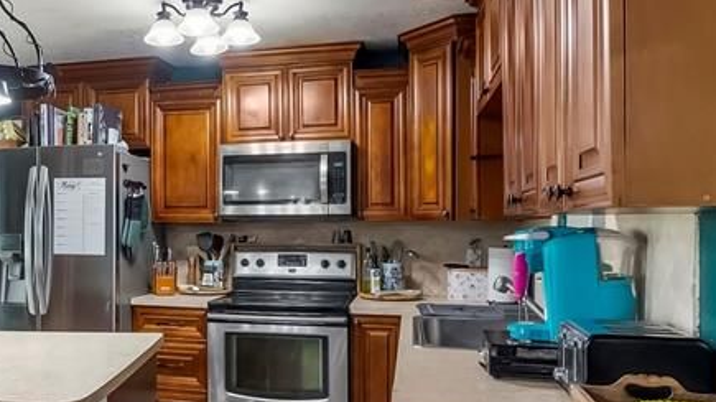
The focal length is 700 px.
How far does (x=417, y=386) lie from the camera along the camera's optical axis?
6.25 ft

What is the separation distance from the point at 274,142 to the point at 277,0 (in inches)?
35.7

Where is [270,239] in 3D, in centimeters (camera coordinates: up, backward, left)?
(-24, -436, 56)

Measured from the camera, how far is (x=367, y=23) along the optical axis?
3864mm

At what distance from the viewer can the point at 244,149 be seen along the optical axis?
403 centimetres

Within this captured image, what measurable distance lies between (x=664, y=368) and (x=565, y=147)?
523 millimetres

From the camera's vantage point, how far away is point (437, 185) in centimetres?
398

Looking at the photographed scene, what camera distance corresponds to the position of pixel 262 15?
3.57 m

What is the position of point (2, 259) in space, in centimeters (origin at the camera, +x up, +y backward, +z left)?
(-31, -355, 197)

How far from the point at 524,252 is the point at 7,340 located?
1873mm

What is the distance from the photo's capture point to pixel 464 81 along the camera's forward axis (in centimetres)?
395

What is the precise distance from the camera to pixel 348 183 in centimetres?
399

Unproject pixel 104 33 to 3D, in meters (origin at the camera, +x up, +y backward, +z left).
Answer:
(0.91, -3.69, 1.38)

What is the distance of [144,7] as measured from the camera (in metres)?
3.33

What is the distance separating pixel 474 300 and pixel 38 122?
2.53m

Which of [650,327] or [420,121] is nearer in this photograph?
[650,327]

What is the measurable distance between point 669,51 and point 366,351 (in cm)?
262

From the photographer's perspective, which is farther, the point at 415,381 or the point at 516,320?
the point at 516,320

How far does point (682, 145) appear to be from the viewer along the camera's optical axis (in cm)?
126

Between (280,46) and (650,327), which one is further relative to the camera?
(280,46)

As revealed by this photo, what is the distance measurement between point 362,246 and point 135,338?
2.23 meters

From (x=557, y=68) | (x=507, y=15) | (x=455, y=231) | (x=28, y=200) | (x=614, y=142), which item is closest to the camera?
(x=614, y=142)

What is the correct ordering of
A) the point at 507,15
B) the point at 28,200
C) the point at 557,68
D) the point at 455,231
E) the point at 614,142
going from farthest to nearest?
1. the point at 455,231
2. the point at 28,200
3. the point at 507,15
4. the point at 557,68
5. the point at 614,142
